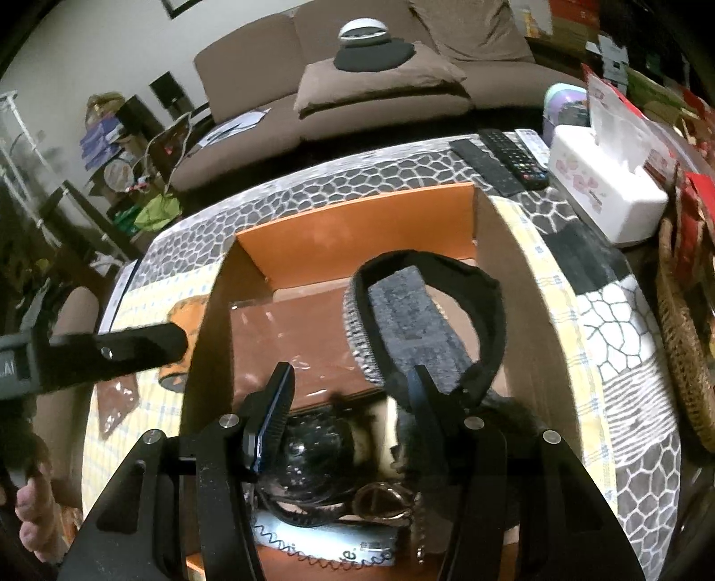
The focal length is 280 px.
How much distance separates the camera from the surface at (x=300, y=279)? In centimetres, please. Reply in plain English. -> In this image, the depth of the surface at (x=300, y=279) is roughly 29.3 centimeters.
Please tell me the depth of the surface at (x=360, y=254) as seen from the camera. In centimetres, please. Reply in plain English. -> The estimated depth of the surface at (x=360, y=254) from the camera is 27.0 centimeters.
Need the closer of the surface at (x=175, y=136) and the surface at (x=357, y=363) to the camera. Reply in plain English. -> From the camera's viewpoint, the closer of the surface at (x=175, y=136) and the surface at (x=357, y=363) is the surface at (x=357, y=363).
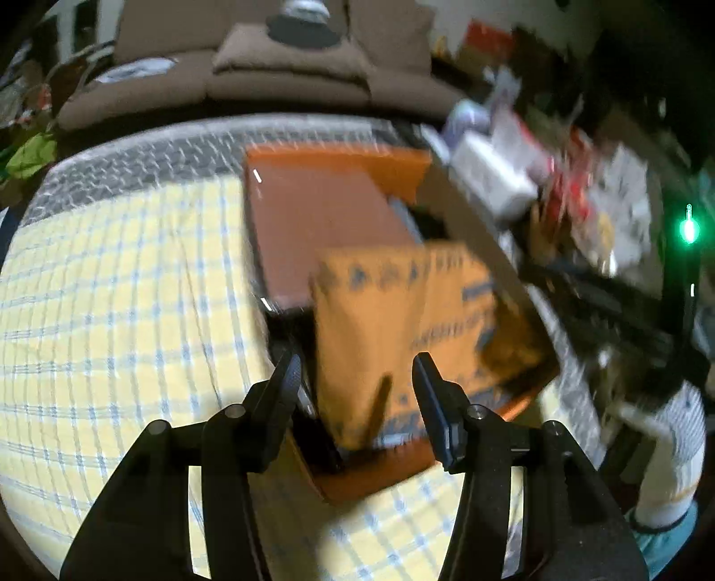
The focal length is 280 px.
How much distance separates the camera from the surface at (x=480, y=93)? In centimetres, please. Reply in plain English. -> In this image, the depth of the surface at (x=480, y=93) is roughly 110.1 centimeters.
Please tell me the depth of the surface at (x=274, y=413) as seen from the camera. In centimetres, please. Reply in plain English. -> The estimated depth of the surface at (x=274, y=413) from the camera is 7.8 centimeters.
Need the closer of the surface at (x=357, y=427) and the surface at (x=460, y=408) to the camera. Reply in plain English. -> From the camera's viewpoint, the closer of the surface at (x=357, y=427) and the surface at (x=460, y=408) is the surface at (x=460, y=408).
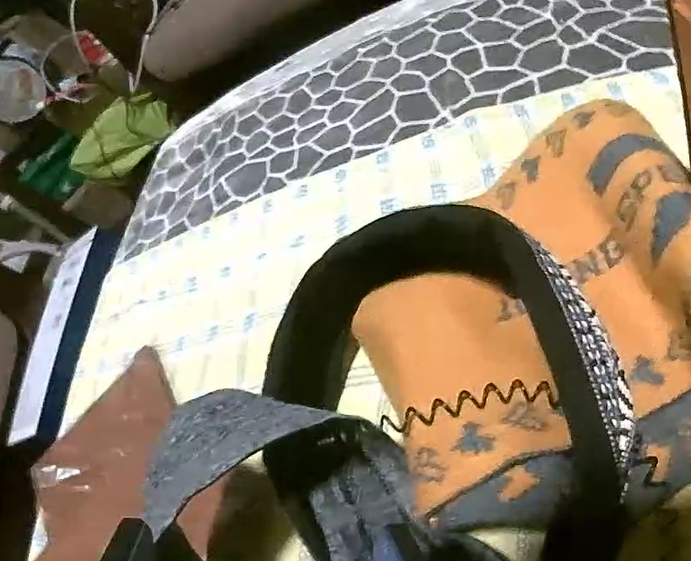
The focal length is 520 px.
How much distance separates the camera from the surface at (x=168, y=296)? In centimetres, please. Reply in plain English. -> In this image, the depth of the surface at (x=168, y=296) is roughly 33.9 centimeters.
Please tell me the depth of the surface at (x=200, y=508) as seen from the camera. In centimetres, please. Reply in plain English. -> The estimated depth of the surface at (x=200, y=508) from the camera is 22.0 centimeters.
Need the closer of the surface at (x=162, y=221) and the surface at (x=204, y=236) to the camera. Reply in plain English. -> From the camera's viewpoint, the closer of the surface at (x=162, y=221) and the surface at (x=204, y=236) is the surface at (x=204, y=236).
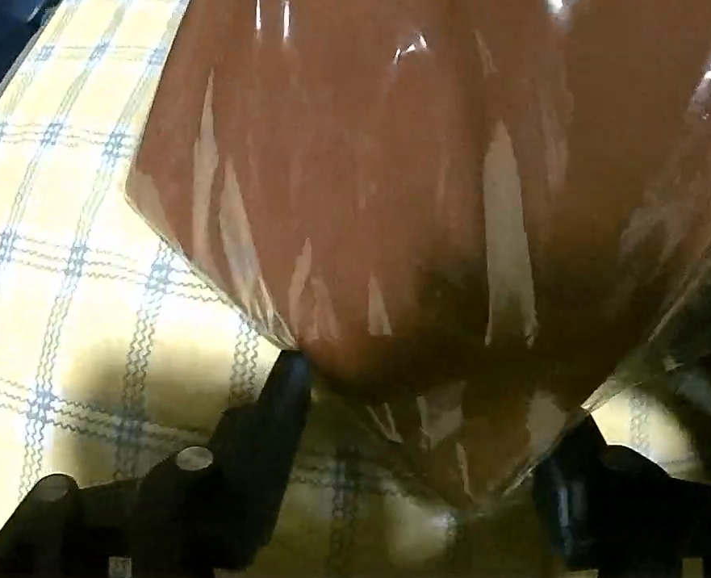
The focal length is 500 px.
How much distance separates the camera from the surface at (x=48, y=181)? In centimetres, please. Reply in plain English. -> In this image, the depth of the surface at (x=48, y=181) is roughly 14.1 centimeters.
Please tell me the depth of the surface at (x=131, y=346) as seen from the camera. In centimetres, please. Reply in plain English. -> The estimated depth of the surface at (x=131, y=346) from the camera is 12.5 centimeters.
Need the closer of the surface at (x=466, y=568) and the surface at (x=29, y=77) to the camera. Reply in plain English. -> From the camera's viewpoint, the closer of the surface at (x=466, y=568) and the surface at (x=29, y=77) is the surface at (x=466, y=568).
